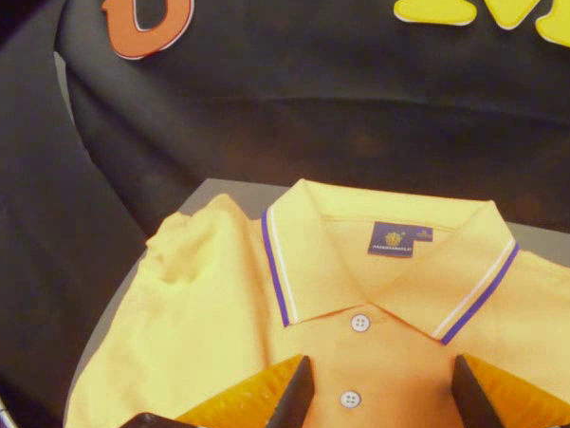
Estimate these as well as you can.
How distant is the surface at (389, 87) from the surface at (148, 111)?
49.4 centimetres
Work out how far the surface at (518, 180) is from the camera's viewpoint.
46.3 centimetres
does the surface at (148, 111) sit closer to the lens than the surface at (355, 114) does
no
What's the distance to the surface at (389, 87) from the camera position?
42.5 centimetres
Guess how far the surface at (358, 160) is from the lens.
55.4 centimetres
